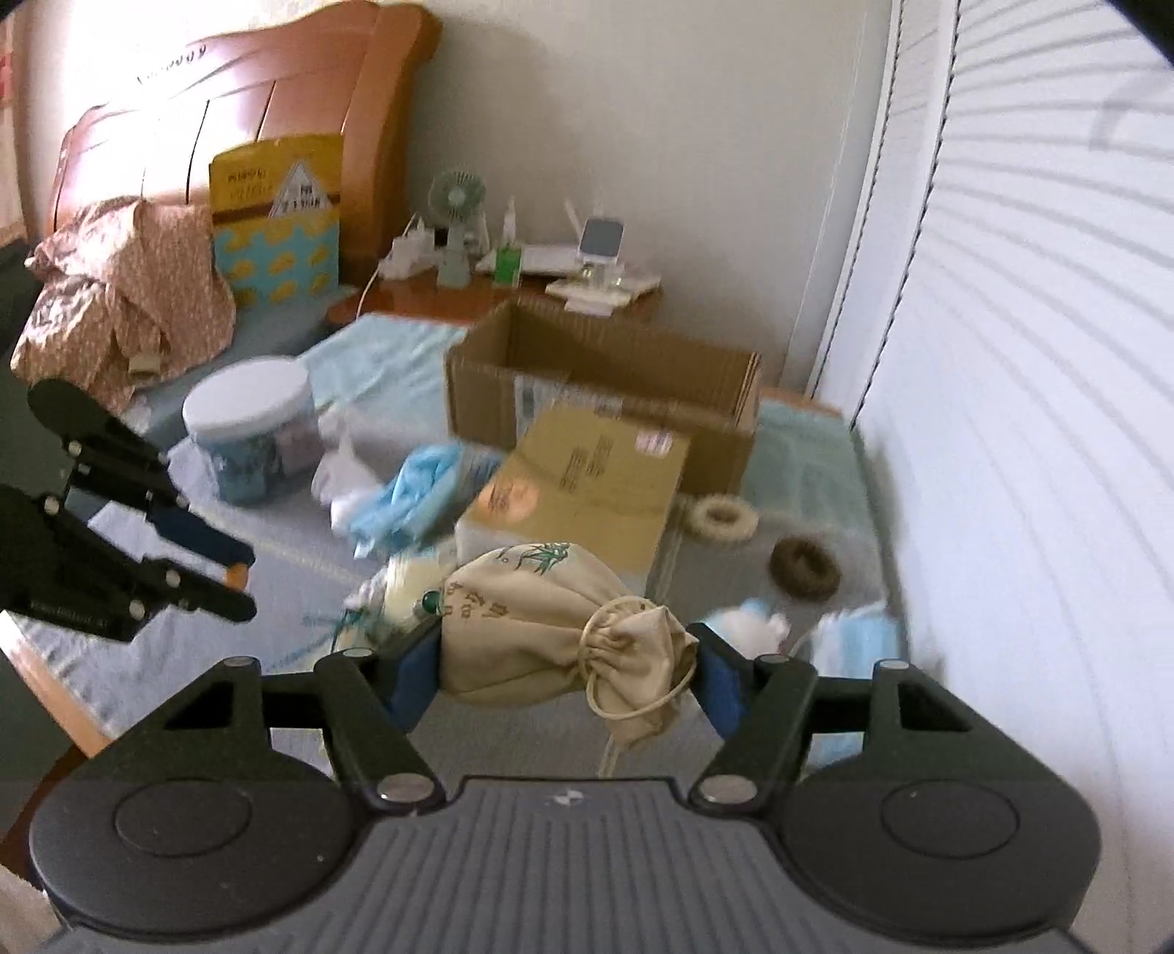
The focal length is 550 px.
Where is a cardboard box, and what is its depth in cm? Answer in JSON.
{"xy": [593, 481], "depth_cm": 29.0}
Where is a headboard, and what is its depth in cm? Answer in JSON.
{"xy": [340, 67], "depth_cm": 76.5}
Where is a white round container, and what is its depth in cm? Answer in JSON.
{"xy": [250, 415], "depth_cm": 30.4}
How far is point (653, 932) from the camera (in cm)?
3.5
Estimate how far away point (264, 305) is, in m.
0.836
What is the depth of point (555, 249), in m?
0.975
